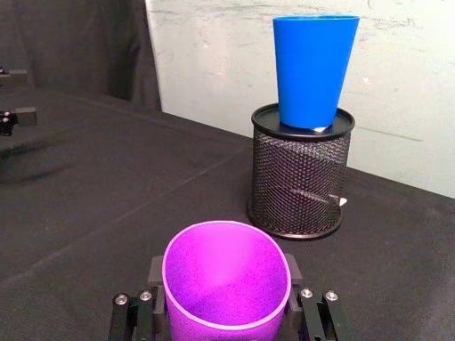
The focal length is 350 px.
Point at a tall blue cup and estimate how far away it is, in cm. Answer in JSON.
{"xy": [313, 44], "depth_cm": 24.4}
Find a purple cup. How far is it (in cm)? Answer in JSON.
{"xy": [226, 275], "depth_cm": 16.8}
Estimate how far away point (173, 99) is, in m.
1.056
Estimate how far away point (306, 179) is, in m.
0.277
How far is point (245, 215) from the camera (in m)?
0.338
